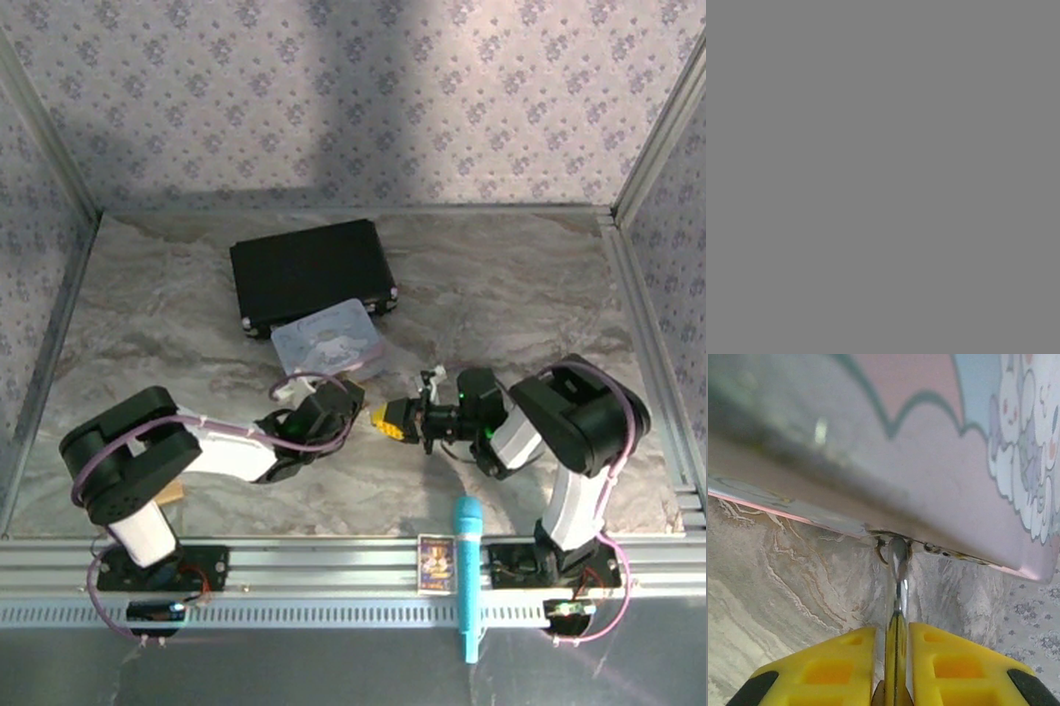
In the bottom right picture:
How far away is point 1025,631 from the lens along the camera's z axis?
0.631 metres

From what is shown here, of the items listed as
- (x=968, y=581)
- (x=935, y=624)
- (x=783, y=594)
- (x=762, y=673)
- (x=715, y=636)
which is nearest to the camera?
(x=762, y=673)

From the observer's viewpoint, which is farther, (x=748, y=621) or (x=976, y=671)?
(x=748, y=621)

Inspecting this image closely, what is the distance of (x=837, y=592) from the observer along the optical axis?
13.7cm

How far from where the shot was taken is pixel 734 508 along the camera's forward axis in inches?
3.55

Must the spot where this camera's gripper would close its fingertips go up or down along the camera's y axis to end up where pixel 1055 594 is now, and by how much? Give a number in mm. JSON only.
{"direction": "down", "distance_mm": 114}

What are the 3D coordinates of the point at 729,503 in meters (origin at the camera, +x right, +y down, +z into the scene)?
(-0.047, -0.008, 0.088)

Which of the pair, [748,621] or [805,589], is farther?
[805,589]

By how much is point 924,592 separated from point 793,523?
0.140 meters

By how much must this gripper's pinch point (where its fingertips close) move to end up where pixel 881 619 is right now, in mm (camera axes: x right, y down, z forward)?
(-4, 19, 82)

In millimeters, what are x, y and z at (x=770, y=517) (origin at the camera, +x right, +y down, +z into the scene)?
(-40, -4, 101)

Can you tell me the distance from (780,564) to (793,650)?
0.039 meters

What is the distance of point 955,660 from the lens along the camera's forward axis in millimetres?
70

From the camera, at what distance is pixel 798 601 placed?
118mm

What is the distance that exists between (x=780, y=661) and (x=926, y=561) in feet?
0.528

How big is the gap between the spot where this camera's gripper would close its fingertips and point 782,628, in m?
0.046

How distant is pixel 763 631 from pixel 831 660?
4.8 cm

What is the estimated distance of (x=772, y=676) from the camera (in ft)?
0.199

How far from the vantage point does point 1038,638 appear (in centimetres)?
61.3

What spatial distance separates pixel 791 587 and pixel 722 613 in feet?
0.088

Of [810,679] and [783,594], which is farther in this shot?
[783,594]

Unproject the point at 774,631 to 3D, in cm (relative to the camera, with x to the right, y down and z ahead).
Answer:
(-4.2, 3.9, 10.9)

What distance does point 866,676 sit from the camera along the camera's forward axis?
0.204ft

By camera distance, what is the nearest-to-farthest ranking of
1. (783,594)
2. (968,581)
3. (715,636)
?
(715,636), (783,594), (968,581)

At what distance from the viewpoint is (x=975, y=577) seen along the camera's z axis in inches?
13.67

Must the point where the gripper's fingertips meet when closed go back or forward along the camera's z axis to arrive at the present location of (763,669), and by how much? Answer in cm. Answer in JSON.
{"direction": "back", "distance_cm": 2.9}

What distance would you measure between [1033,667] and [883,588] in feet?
1.889
